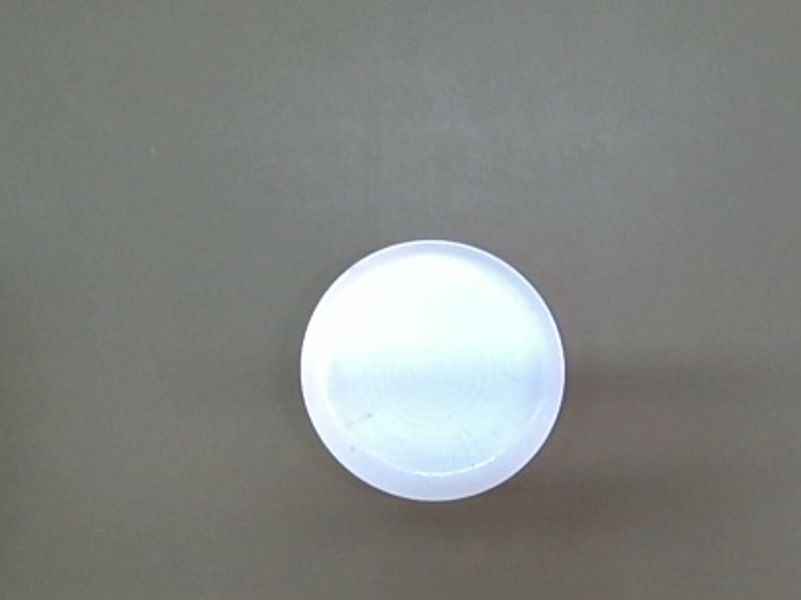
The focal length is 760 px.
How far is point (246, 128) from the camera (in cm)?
52.6
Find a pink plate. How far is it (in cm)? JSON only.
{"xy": [433, 368], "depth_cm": 55.1}
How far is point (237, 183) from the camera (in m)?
0.533
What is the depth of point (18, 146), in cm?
53.2
